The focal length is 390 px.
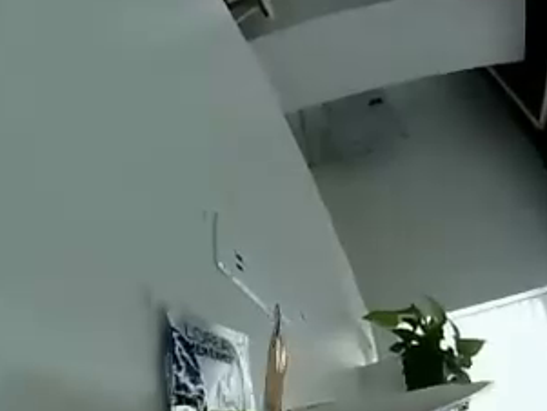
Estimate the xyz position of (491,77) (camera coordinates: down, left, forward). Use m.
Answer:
(-1.360, -2.143, 3.235)

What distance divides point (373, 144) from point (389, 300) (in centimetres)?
135.7

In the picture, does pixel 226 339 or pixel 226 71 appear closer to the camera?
pixel 226 339

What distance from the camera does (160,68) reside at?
1.070ft

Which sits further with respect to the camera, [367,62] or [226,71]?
[367,62]

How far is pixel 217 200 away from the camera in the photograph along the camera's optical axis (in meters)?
0.36

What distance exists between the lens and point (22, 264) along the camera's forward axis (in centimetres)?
13.1

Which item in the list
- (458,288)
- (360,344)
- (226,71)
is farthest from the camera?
(458,288)

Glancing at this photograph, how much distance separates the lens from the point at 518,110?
9.665ft

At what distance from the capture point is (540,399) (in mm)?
1793

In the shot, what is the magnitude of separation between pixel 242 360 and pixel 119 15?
0.31m

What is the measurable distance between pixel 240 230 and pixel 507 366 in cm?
244.1

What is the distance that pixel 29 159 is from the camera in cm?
15.2

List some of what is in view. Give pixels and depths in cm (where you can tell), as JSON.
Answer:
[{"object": "thin gold sachet", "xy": [273, 366]}, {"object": "green sachet", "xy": [206, 380], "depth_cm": 22.8}, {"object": "plant", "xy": [426, 348], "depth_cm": 94.3}]

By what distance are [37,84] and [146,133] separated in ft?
0.35

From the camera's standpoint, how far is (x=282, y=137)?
2.690 feet

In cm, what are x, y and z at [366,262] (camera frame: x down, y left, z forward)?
(39.2, -65.8, 264.5)

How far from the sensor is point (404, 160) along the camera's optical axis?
299.9cm
